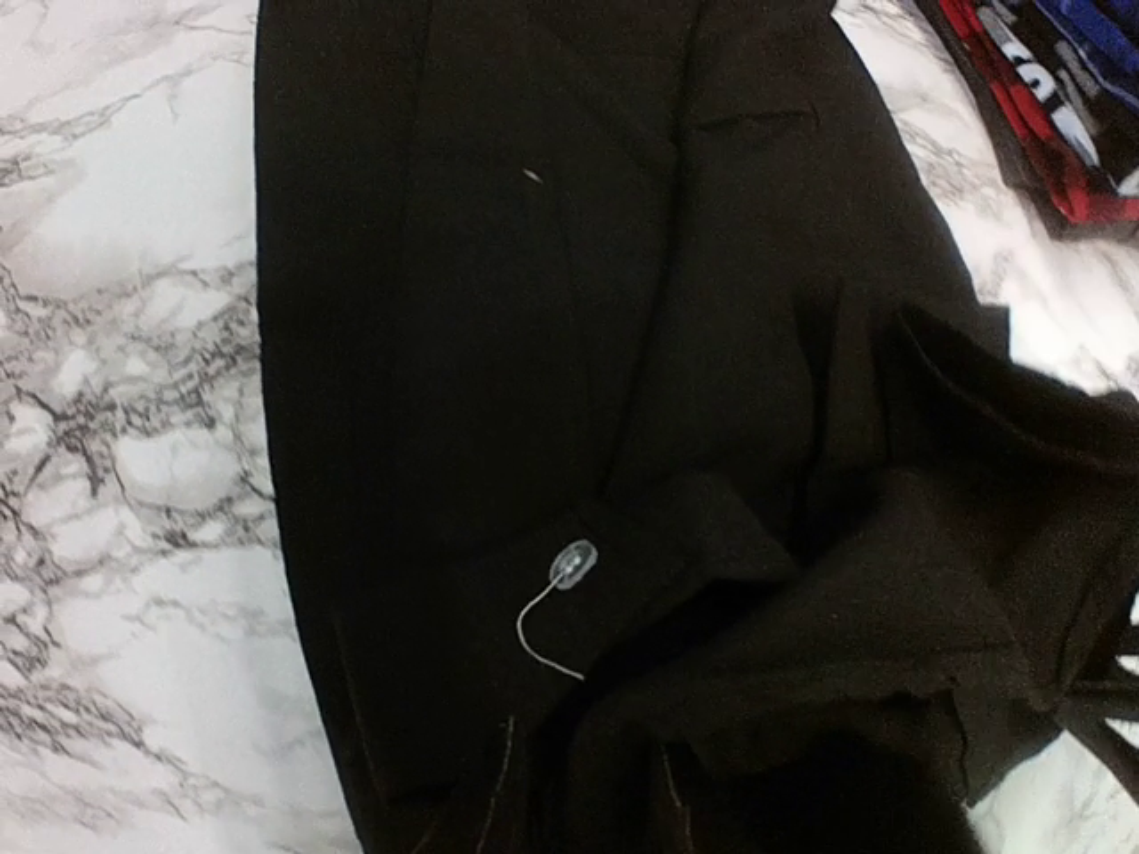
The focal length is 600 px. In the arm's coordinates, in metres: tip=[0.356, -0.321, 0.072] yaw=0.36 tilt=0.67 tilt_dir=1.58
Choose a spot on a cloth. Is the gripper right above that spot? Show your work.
Cloth: at (614, 280)
Where the gripper would land: (543, 701)
Offset right in the picture ≈ 0.023 m
Offset up in the picture ≈ 0.110 m
Picture right, in the arm's axes = (cos(yaw), sin(yaw)) = (cos(0.36), sin(0.36)) = (0.936, 0.352)
Picture up, in the arm's axes = (-sin(yaw), cos(yaw)) = (-0.352, 0.936)
Move = offset right · picture right + offset up · picture up = 0.023 · (0.936, 0.352) + 0.110 · (-0.352, 0.936) = (-0.017, 0.111) m
New position = tip + move = (0.356, -0.321) + (-0.017, 0.111) = (0.339, -0.210) m
Length of the move = √((-0.017)² + 0.111²) = 0.112 m
Lined up (within 0.02 m)? 0.112 ≥ 0.02, so no
